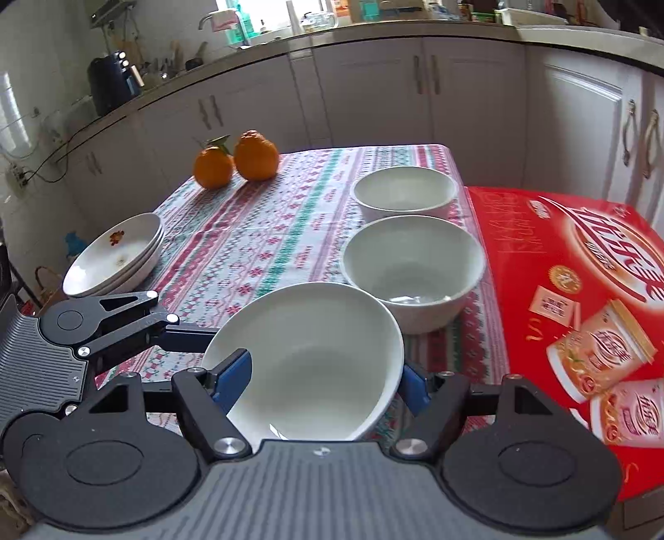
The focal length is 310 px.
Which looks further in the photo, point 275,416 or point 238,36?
point 238,36

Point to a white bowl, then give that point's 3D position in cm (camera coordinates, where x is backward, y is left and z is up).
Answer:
(307, 357), at (-16.9, 0.8, -4.0)

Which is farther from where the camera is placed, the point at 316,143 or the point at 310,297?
the point at 316,143

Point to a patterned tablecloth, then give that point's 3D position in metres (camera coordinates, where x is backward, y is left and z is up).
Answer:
(257,233), at (-0.391, 0.082, 0.067)

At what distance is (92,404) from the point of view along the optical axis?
0.200 feet

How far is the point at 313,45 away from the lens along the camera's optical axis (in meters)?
0.808

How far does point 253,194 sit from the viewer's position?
1.595ft

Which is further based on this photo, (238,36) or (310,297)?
(238,36)

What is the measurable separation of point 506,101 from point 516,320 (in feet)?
3.344

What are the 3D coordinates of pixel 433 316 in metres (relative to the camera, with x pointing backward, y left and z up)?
(-0.191, -0.073, -0.020)

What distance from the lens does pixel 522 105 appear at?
0.797 m

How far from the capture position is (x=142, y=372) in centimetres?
25.1

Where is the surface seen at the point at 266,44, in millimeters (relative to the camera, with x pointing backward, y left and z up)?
(-816, 191, 831)

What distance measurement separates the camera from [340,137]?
1065 mm

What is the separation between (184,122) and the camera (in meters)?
1.087

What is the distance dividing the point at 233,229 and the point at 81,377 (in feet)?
1.053

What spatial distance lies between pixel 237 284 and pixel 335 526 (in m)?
0.302

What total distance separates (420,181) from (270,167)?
28.0cm

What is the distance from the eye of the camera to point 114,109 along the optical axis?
106.2 centimetres
